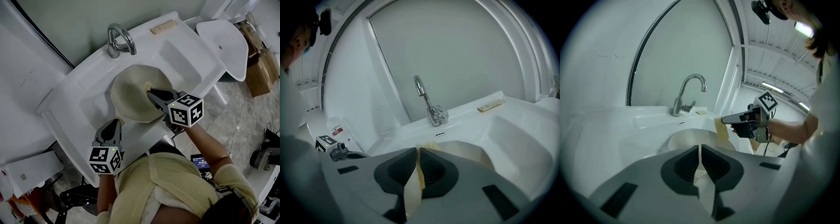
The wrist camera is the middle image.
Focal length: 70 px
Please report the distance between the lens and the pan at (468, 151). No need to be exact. 21 cm
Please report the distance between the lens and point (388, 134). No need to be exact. 47 cm
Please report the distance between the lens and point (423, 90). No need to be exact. 19 cm
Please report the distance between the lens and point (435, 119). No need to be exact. 33 cm
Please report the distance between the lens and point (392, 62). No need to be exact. 48 cm
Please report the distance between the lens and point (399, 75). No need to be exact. 51 cm
